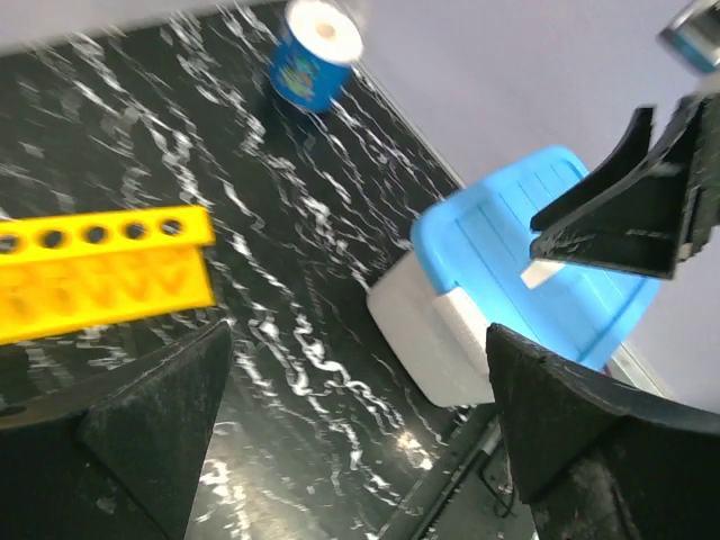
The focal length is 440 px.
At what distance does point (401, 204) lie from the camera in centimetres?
68.1

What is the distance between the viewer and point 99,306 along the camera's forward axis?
1.419 feet

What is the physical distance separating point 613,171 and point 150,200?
477mm

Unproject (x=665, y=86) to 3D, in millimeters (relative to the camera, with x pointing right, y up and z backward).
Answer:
(387, 240, -553)

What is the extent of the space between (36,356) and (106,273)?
3.80 inches

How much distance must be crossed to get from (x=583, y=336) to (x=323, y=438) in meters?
0.30

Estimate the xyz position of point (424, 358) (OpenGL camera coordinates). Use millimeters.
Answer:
(75, -100, -523)

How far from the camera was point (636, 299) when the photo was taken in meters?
0.52

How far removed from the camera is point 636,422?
0.225 feet

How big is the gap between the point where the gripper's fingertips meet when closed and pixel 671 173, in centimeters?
21.4

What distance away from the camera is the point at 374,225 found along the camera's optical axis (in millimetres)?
641

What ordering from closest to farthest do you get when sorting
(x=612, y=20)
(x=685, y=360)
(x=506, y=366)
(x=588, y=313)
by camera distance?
(x=506, y=366), (x=588, y=313), (x=612, y=20), (x=685, y=360)

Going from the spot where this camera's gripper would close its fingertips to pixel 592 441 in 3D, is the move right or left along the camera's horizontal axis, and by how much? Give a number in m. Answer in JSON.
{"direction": "right", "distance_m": 0.045}

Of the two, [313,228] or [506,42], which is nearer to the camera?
[313,228]

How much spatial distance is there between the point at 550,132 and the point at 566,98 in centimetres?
5.5

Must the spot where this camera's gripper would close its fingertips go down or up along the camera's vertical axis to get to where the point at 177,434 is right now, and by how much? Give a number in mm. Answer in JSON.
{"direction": "down", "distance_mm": 20}

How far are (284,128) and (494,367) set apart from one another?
576mm

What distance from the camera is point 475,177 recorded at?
801mm

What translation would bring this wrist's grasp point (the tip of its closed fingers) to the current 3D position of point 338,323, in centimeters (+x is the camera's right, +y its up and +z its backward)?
(-2.8, -4.3, -40.6)

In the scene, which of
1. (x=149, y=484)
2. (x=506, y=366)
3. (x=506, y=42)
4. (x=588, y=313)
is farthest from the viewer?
(x=506, y=42)

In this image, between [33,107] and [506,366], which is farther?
[33,107]

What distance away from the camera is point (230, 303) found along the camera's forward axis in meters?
0.51

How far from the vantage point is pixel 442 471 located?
1.779 feet

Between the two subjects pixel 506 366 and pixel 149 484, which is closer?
pixel 149 484

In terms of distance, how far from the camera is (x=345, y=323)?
1.836 ft

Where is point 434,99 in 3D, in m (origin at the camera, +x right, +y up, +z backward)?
(0.130, 0.310, -0.776)

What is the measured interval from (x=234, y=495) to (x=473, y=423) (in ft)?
1.04
